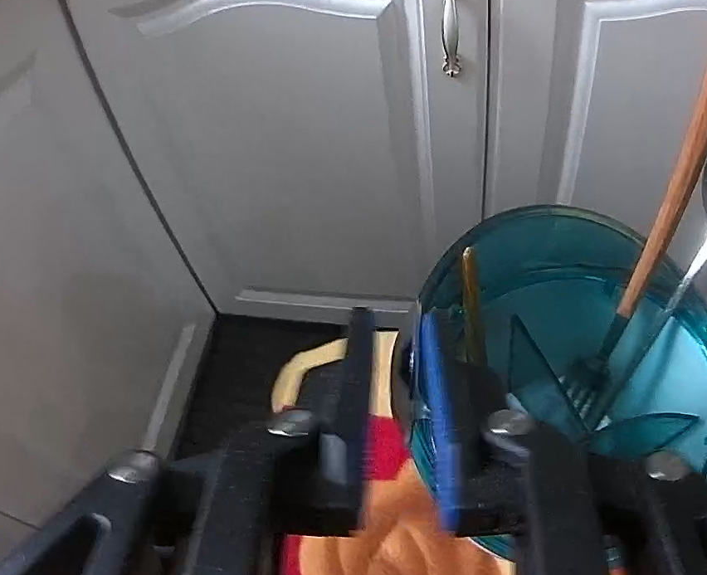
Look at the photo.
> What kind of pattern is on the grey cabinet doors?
Raised panel molding with curved edges
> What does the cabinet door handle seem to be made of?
The handle seems to be made of shiny metal.
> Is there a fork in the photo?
Yes, there is a fork with its tines pointing down.
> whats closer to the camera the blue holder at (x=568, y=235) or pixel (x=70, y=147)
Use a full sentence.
Out of the blue holder at (x=568, y=235) and pixel (x=70, y=147), closest to the camera is the blue holder at (x=568, y=235).
